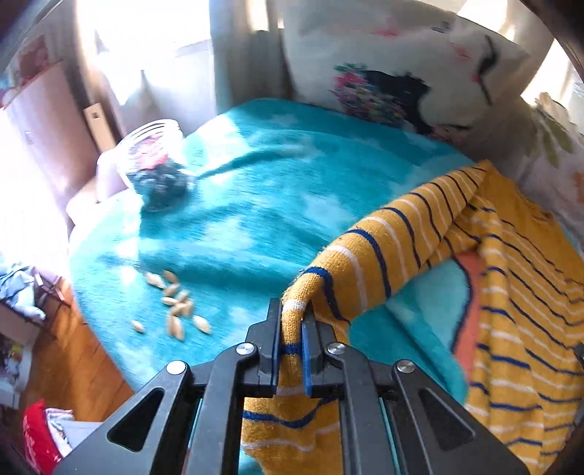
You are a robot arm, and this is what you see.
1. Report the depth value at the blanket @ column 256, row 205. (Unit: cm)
about 22.5 cm
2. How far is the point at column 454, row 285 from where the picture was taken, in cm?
about 17.2 cm
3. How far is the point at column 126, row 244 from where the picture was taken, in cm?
about 20.4 cm
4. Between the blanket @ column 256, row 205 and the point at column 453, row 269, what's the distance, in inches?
about 8.4 in
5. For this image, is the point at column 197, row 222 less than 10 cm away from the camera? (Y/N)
N
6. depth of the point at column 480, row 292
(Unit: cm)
about 16.4 cm
